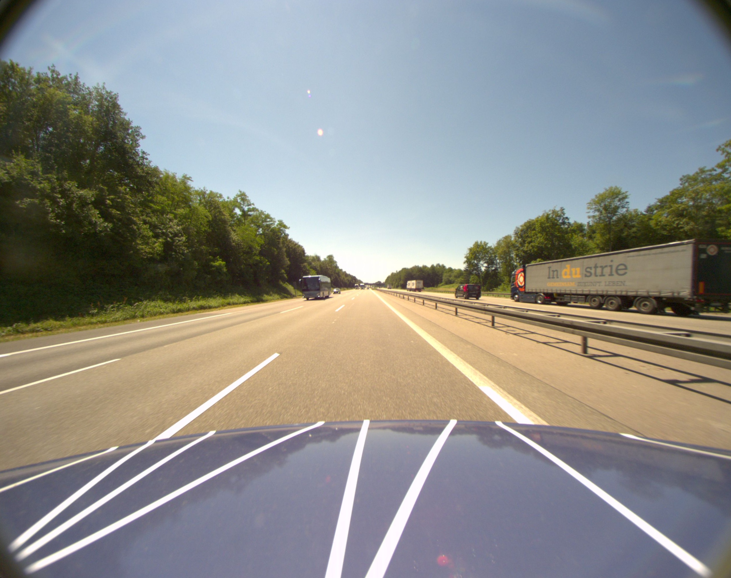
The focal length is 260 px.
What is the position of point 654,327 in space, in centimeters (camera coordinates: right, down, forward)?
(1135, 142, 1013)

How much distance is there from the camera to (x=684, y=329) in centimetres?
993

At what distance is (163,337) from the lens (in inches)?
380

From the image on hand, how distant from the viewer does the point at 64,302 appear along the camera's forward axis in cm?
1480

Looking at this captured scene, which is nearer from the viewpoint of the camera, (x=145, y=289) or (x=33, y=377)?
(x=33, y=377)

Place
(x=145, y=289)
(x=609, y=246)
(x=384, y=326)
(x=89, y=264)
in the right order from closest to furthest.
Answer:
(x=384, y=326)
(x=89, y=264)
(x=145, y=289)
(x=609, y=246)

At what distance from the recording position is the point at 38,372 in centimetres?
571

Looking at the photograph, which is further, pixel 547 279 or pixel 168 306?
pixel 547 279

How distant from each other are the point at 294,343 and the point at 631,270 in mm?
20615

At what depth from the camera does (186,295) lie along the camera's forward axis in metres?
23.6

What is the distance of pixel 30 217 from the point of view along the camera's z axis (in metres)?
13.8

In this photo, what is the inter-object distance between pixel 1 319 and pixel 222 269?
21.2 meters

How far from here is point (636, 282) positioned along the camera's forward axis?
15641 millimetres

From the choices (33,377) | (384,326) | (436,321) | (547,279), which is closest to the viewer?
(33,377)

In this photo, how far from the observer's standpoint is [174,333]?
1055 cm

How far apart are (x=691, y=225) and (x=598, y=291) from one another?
33.4m

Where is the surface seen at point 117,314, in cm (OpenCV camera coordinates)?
(-1541, 142, 1588)

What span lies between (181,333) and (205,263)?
2458 cm

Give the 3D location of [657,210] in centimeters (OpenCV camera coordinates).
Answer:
(5625, -1568, 4973)

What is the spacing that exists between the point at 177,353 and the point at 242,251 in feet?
106

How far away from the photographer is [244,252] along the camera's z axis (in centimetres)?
3626

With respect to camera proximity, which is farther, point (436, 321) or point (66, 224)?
point (66, 224)

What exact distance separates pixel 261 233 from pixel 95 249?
3141cm
